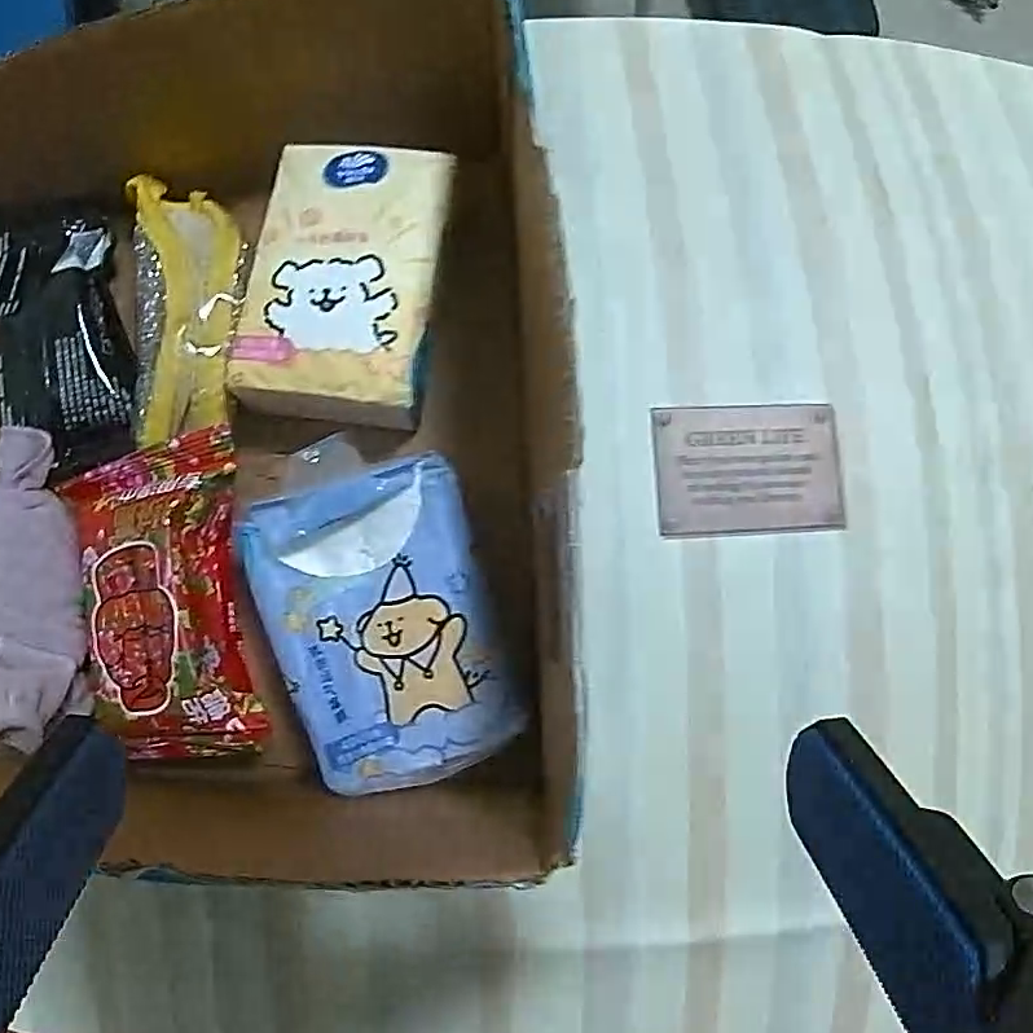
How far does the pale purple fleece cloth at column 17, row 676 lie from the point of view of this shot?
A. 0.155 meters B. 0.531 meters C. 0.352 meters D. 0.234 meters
D
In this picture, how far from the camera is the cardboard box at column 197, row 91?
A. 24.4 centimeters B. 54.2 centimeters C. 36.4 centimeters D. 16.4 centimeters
A
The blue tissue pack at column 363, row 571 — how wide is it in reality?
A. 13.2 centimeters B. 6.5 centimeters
B
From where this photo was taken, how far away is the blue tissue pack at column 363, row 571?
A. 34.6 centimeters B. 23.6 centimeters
B
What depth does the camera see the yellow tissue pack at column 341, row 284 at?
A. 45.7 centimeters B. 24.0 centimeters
B
